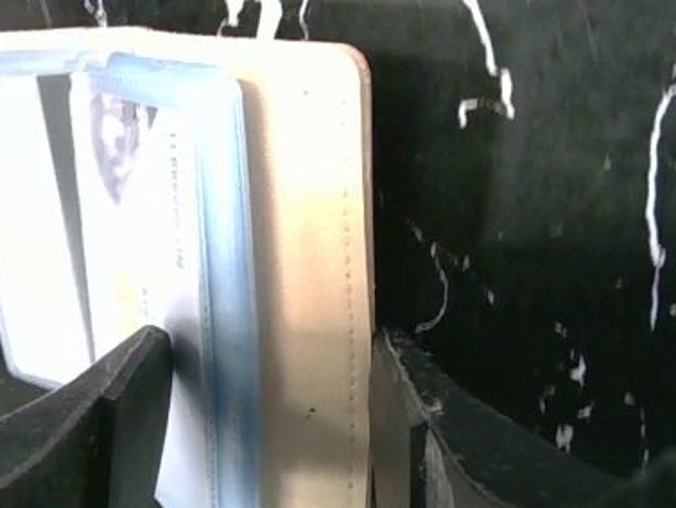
Q: Using depth, how far is the spot at pixel x=289, y=449 from the spot at pixel x=553, y=394?
1: 1.6 cm 2: 2.3 cm 3: 4.9 cm 4: 3.4 cm
A: 3: 4.9 cm
Q: distance camera the spot at pixel x=192, y=78
1: 7.2 cm 2: 22.0 cm 3: 12.6 cm
A: 3: 12.6 cm
Q: Checking: how far is the spot at pixel x=86, y=142 from my camera right now?
1: 15.7 cm 2: 6.3 cm 3: 10.0 cm 4: 24.8 cm
A: 1: 15.7 cm
